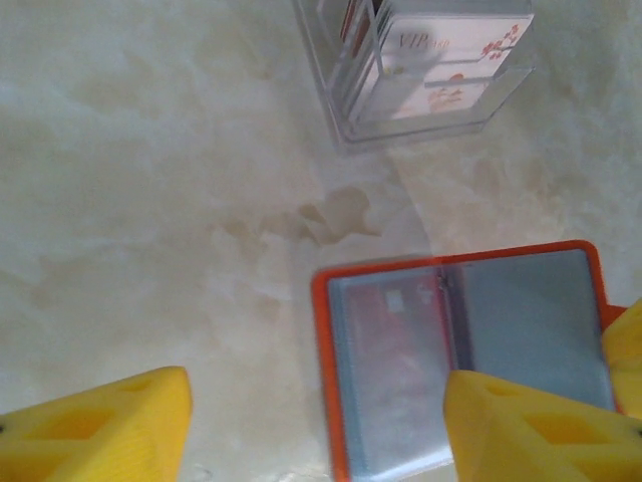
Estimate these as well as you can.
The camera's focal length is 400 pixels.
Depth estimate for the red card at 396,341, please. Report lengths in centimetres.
I'd estimate 19.0 centimeters.
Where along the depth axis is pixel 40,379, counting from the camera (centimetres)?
It's roughly 13.9 centimeters from the lens.
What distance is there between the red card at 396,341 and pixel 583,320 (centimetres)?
Best guess: 8.8 centimeters.
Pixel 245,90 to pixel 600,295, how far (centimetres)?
Best guess: 19.2 centimeters.
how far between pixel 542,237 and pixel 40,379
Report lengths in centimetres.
~27.8 centimeters
